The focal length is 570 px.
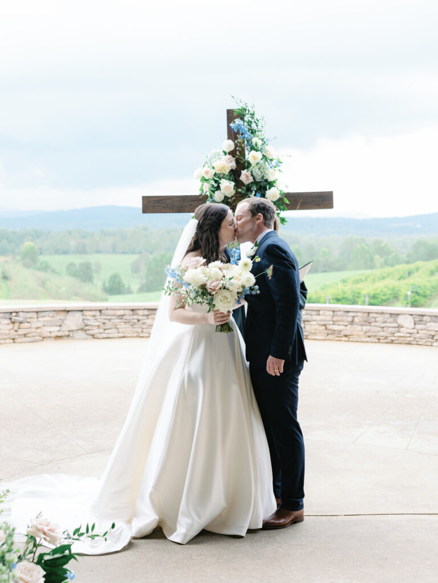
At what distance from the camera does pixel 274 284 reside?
2994 mm

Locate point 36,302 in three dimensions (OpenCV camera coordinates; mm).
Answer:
(-7494, 457, 23438)

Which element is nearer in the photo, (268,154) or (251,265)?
(251,265)

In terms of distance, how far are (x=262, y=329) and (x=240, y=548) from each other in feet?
3.62

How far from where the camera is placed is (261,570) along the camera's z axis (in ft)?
8.14

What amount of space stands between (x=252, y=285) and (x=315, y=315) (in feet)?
23.0

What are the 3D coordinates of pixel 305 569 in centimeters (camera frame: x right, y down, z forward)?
(38, 121, 248)

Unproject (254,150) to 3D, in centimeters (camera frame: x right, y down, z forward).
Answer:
(28, -113, 456)

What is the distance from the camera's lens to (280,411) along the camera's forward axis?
3070 millimetres

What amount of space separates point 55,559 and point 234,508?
5.30ft

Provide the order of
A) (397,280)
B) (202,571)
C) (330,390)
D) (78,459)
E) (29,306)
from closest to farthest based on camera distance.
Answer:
1. (202,571)
2. (78,459)
3. (330,390)
4. (29,306)
5. (397,280)

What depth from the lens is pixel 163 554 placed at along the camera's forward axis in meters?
2.66

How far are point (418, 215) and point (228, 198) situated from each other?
29.7m

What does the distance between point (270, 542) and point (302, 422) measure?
2.45 m

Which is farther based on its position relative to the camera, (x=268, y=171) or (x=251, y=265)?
(x=268, y=171)

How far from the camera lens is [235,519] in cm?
292

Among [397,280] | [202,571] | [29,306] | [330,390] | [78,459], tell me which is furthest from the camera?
[397,280]

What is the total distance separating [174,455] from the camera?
2.92m

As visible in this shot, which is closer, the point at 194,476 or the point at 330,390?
the point at 194,476

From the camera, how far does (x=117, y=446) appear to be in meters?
3.07

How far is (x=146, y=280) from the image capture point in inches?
1224

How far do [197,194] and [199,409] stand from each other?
100 inches

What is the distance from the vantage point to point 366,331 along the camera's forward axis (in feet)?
31.8
